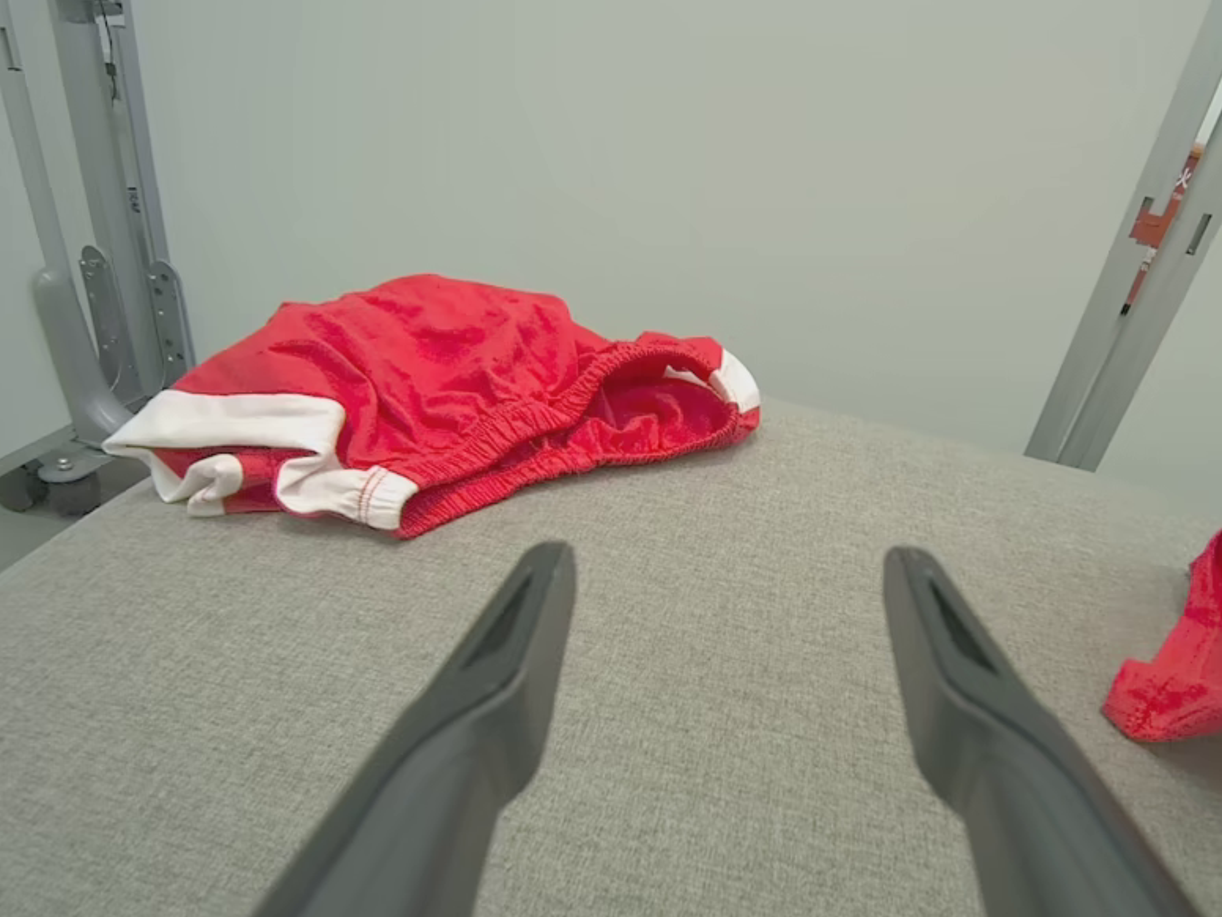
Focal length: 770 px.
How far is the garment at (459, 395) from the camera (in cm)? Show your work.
Real size ≈ 27.0 cm
Endpoints: (149, 466), (709, 339)
Size in the image = √((709 − 149)² + (466 − 339)²) = 574 px
Distance from the camera = focal length × real size ÷ size in the image = 770 × 27.0 ÷ 574 = 36.2 cm
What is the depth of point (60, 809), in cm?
19.6
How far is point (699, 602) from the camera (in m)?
0.291
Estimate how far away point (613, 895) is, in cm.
19.8
